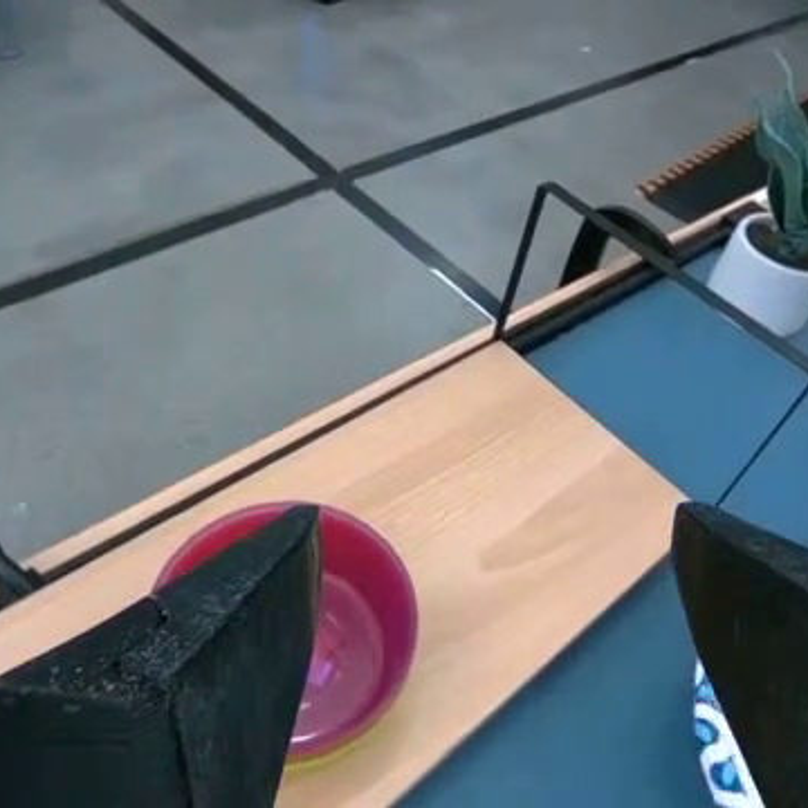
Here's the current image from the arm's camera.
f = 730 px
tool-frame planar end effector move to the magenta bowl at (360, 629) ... Left by 0.047 metres, then down by 0.167 metres.
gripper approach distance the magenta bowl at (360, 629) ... 0.202 metres.
